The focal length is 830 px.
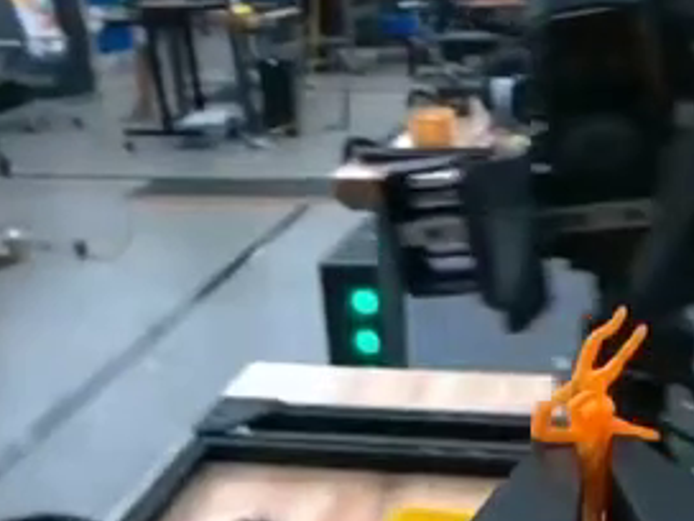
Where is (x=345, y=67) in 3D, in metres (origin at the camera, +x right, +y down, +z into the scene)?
(0.027, -1.338, 6.061)

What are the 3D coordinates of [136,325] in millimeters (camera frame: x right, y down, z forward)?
(-785, 261, 3398)

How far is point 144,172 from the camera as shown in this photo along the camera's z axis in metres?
5.63

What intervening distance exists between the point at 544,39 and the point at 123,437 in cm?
246.2

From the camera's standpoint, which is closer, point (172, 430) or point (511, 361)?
point (511, 361)

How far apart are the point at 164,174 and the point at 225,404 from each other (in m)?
4.92

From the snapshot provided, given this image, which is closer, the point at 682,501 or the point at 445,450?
the point at 682,501

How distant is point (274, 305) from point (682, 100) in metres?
3.21

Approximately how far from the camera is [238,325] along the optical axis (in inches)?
129.98

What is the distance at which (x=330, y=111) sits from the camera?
243.28 inches

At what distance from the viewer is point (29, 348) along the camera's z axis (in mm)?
3282

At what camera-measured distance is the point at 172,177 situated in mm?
5527

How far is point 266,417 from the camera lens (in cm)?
77.2

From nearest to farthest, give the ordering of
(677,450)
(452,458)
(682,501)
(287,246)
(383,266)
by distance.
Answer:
(682,501)
(677,450)
(452,458)
(383,266)
(287,246)

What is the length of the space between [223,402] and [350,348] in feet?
5.20

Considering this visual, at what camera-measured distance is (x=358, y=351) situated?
7.719 ft

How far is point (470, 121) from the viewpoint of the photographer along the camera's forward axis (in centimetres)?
210.1
